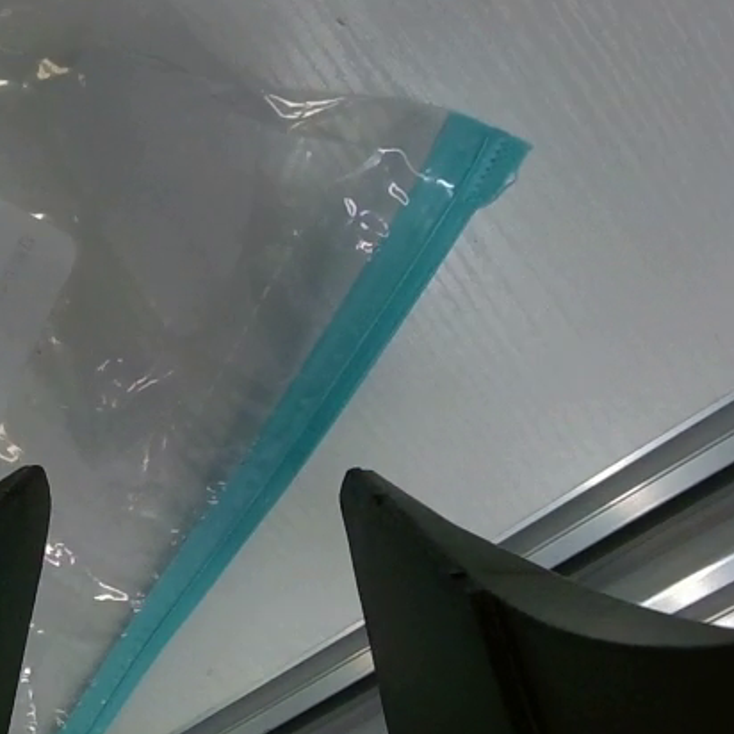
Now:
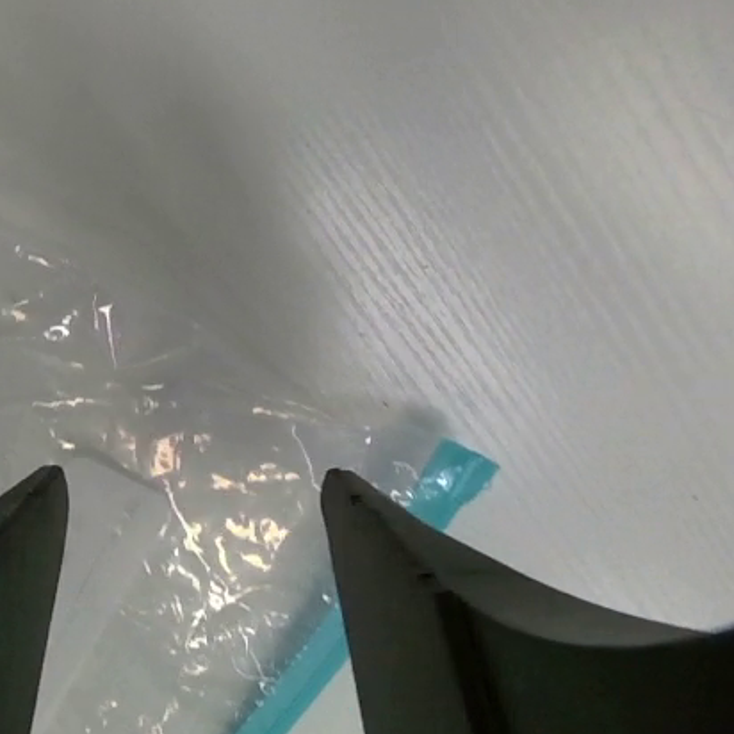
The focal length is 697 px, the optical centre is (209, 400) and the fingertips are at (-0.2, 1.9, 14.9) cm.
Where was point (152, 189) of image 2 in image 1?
out of view
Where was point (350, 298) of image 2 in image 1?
out of view
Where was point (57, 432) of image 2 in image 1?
out of view
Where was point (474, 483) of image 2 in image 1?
[495, 176]
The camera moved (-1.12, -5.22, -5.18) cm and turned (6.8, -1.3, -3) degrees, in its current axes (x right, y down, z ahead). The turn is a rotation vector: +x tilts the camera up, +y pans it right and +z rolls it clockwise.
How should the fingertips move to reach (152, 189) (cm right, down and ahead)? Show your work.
Match in image 1: out of view, so can't triangulate
Estimated depth ~ 19.0 cm
Right of the camera = (x - centre x) * depth / focal length = (152 - 209) * 19.0 / 697 = -1.6 cm
Down from the camera = (y - centre y) * depth / focal length = (189 - 400) * 19.0 / 697 = -5.8 cm
From the fingertips = (right, down, depth) - fingertips = (-1.6, -5.8, 19.0) - (-0.2, 1.9, 14.9) = (-1.4, -7.7, 4.1) cm
Between the fingers? no
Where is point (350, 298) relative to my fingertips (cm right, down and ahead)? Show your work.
Match in image 1: out of view, so can't triangulate
Estimated depth ~ 19.4 cm
Right of the camera = (x - centre x) * depth / focal length = (350 - 209) * 19.4 / 697 = 3.9 cm
Down from the camera = (y - centre y) * depth / focal length = (298 - 400) * 19.4 / 697 = -2.8 cm
From the fingertips = (right, down, depth) - fingertips = (3.9, -2.8, 19.4) - (-0.2, 1.9, 14.9) = (4.1, -4.7, 4.5) cm
Between the fingers? no
